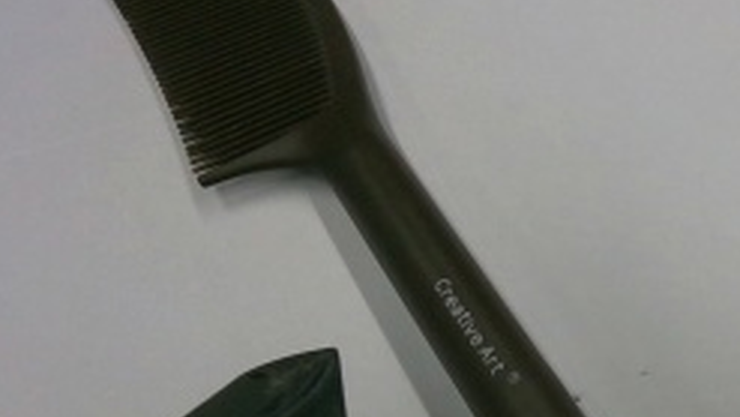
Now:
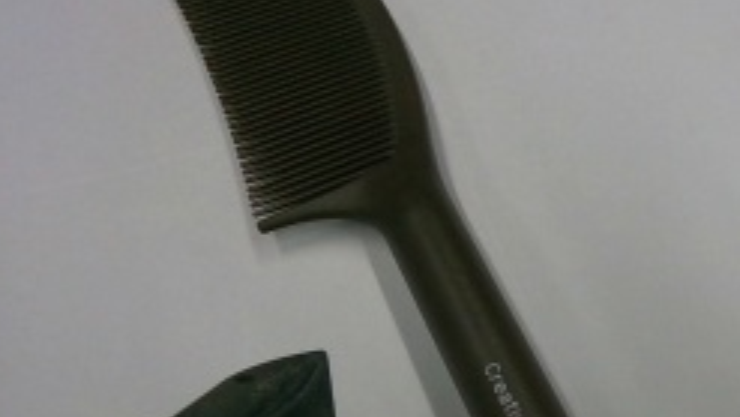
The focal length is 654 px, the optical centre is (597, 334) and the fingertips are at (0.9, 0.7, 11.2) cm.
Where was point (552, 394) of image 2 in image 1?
[505, 307]
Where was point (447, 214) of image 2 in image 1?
[386, 151]
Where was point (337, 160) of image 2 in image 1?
[274, 114]
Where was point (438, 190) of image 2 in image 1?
[376, 130]
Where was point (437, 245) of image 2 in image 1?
[379, 180]
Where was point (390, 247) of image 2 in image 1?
[335, 192]
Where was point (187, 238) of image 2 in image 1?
[127, 200]
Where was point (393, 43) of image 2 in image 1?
[323, 4]
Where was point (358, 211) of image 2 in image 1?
[298, 159]
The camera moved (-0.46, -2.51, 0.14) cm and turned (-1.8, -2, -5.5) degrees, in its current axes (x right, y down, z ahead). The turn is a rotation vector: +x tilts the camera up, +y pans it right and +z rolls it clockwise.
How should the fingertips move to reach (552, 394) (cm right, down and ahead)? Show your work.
Same point in image 1: (505, 307)
Lens distortion: small
Corrected for the turn = (505, 307) rotated by (1.8, 2, 5.5) degrees = (532, 279)
Disparity in y = 279 - 394 = -115 px
Pixels from centre = 279 - 334 = -55 px
Depth = (focal length * move down - pixels from centre * move ahead) / disparity = (654 * (-2.51) - (-55) * 0.14) / (-115) = (-1641.54 - (-7.7)) / (-115) = -1633.84 / (-115) = 14.2 cm
Right of the camera = (x - centre x) * depth / focal length = (552 - 597) * 14.2 / 654 = -1.0 cm
Down from the camera = (y - centre y) * depth / focal length = (394 - 334) * 14.2 / 654 = 1.3 cm
From the fingertips = (right, down, depth) - fingertips = (-1.0, 1.3, 14.2) - (0.9, 0.7, 11.2) = (-1.9, 0.6, 3.0) cm
Between the fingers? no
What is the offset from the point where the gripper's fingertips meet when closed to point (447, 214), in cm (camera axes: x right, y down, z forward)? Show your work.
Same point in image 1: (386, 151)
Lens distortion: small
Corrected for the turn = (386, 151) rotated by (1.8, 2, 5.5) degrees = (428, 112)
Disparity in y = 112 - 214 = -102 px
Pixels from centre = 112 - 334 = -222 px
Depth = (focal length * move down - pixels from centre * move ahead) / disparity = (654 * (-2.51) - (-222) * 0.14) / (-102) = (-1641.54 - (-31.08)) / (-102) = -1610.46 / (-102) = 15.8 cm
Right of the camera = (x - centre x) * depth / focal length = (447 - 597) * 15.8 / 654 = -3.6 cm
Down from the camera = (y - centre y) * depth / focal length = (214 - 334) * 15.8 / 654 = -2.9 cm
From the fingertips = (right, down, depth) - fingertips = (-3.6, -2.9, 15.8) - (0.9, 0.7, 11.2) = (-4.5, -3.6, 4.6) cm
Between the fingers? no
